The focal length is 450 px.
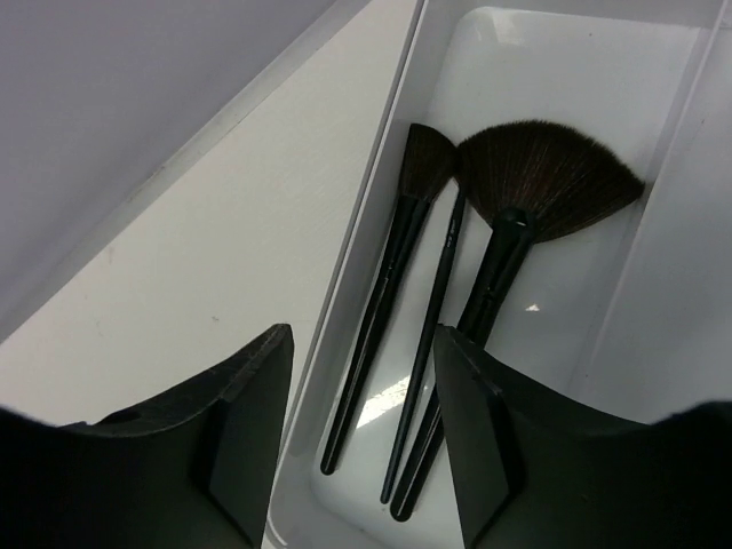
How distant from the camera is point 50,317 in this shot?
32.4 centimetres

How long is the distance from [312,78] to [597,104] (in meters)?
0.143

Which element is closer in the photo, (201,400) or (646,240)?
(201,400)

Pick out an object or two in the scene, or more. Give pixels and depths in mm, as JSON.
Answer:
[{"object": "fan brush", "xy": [538, 183], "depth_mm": 186}, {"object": "thin brush", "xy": [427, 332], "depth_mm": 208}, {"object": "angled brush", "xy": [395, 286], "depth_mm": 212}]

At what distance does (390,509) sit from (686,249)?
0.555 feet

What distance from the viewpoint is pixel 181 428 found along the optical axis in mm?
67

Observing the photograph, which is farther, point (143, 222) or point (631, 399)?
point (143, 222)

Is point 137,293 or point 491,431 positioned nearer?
point 491,431

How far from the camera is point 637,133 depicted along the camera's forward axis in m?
0.180

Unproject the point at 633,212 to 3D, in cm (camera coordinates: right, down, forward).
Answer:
(10.9, -2.4, 17.9)

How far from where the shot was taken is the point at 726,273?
0.552 ft

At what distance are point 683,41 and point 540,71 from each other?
0.171 feet

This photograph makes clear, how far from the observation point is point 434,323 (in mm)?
207

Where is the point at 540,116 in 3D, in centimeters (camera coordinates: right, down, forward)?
(7.8, -6.8, 19.5)

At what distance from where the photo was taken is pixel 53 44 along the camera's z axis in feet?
0.662

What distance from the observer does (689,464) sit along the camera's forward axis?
0.037m

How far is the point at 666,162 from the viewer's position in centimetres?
17.5

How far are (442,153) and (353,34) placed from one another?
0.296ft
